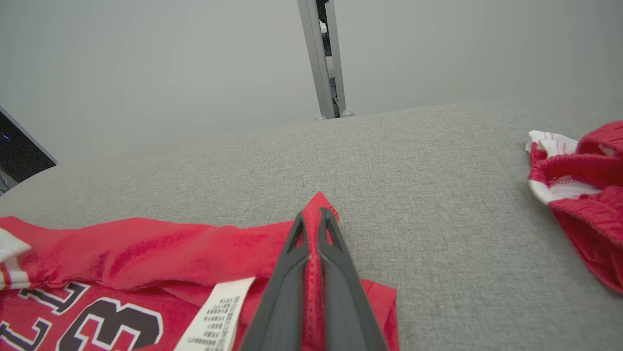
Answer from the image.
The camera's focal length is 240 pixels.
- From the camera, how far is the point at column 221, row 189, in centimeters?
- 23.9 cm from the camera.
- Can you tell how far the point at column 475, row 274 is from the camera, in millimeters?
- I'd say 134 mm.
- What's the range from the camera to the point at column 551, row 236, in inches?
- The camera is 5.5 in from the point at column 551, row 236.
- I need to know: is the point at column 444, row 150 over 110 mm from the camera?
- yes
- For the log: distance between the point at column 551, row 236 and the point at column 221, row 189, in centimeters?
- 25.8 cm or so.
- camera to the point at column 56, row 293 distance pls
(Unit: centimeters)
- Around 17.3 cm.
